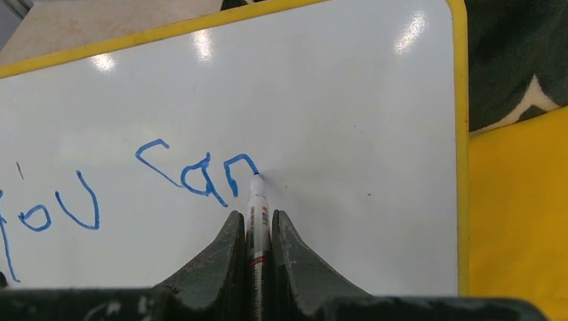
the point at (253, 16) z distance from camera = 16.3cm.
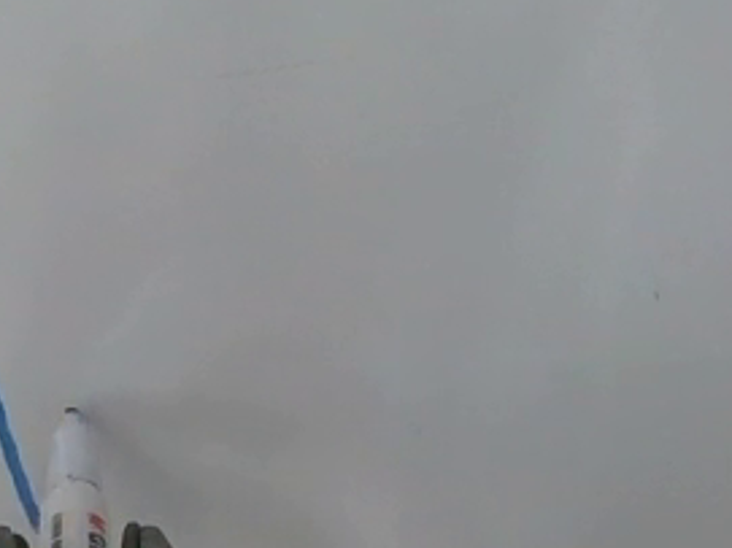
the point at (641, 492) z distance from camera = 20.5cm.
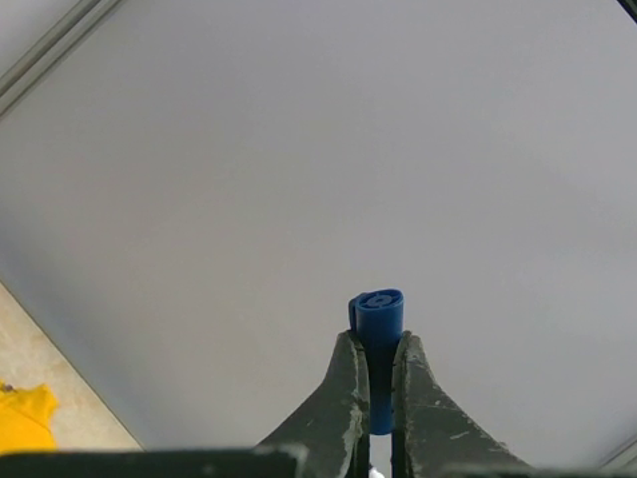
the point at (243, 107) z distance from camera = 88.9cm.
